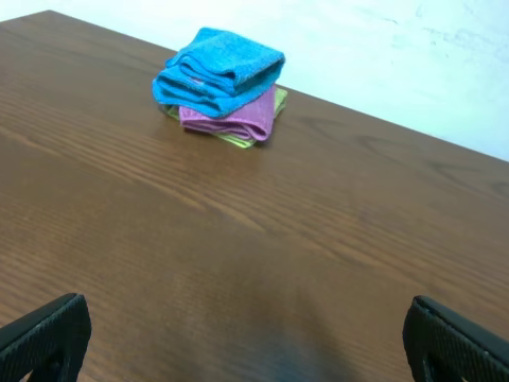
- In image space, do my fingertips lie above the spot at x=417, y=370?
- Yes.
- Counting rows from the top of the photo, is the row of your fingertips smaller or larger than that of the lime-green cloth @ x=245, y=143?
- The row number is larger for the fingertips.
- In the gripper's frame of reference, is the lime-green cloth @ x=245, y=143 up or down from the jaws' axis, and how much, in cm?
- Move the gripper 6.1 cm down.
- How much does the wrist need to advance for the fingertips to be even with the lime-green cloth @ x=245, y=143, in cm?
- Something like 33.4 cm.
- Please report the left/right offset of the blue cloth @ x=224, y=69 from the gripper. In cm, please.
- My estimate is 2.3 cm left.
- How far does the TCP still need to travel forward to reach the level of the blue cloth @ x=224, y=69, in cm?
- The blue cloth @ x=224, y=69 is 33.4 cm ahead.
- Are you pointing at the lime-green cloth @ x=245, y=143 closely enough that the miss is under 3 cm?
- No.
